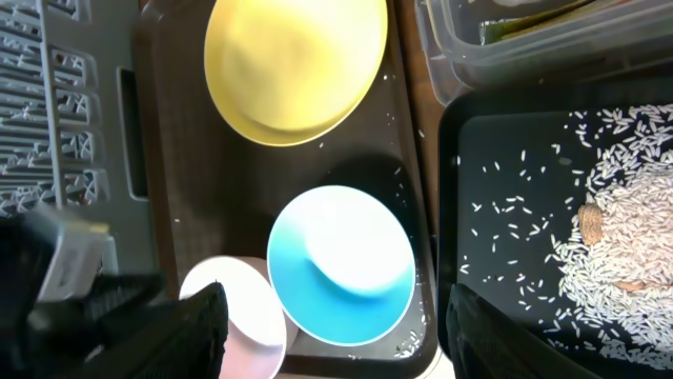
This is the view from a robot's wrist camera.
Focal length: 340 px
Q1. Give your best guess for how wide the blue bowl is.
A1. 0.115 m

